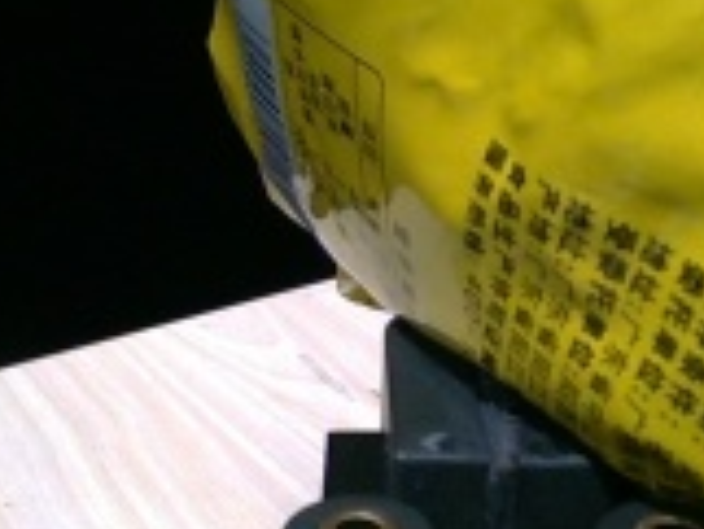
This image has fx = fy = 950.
The depth of the point at (x=662, y=312) is 2.5 inches.
Straight-line distance, the point at (x=212, y=286) to the point at (x=435, y=24): 32.6 inches.
Along the camera's viewing axis, the point at (x=163, y=469) is 14.0 inches out.
The straight-line distance between the point at (x=163, y=469) and the point at (x=662, y=312) is 12.4 inches.
The Euclidean distance from the point at (x=80, y=513) to the point at (x=426, y=382) measures 10.8 inches.
The point at (x=426, y=382) has a depth from the camera of 3.5 inches.
In the depth comparison of the point at (x=85, y=426) and the point at (x=212, y=286), the closer one is the point at (x=85, y=426).
The depth at the point at (x=435, y=24) is 3.4 inches.
